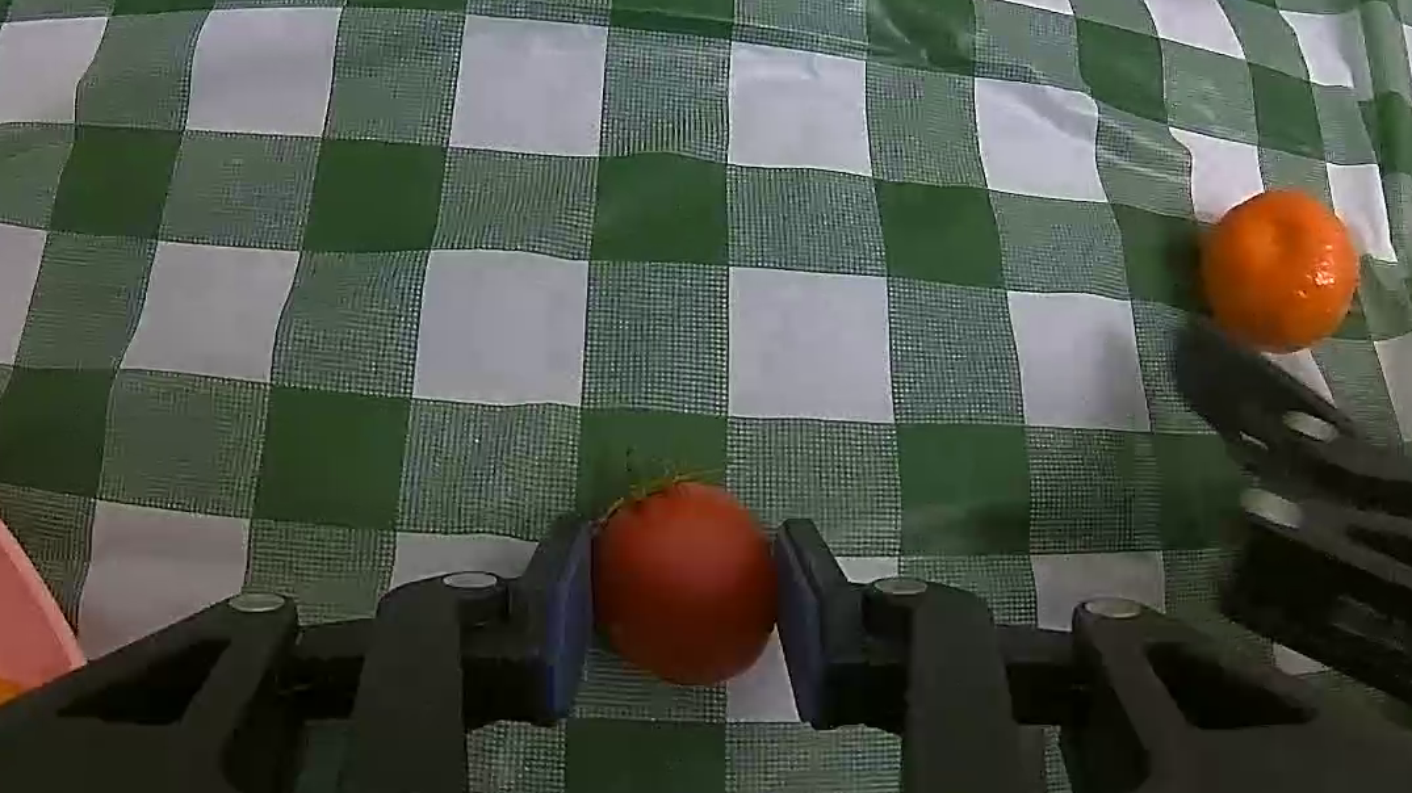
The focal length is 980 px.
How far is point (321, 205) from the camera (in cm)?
19.0
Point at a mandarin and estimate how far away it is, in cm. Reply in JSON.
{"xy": [1281, 268], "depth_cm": 18.9}
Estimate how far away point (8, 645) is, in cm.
12.5
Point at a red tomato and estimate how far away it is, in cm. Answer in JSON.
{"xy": [681, 583], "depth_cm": 13.7}
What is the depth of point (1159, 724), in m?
0.07
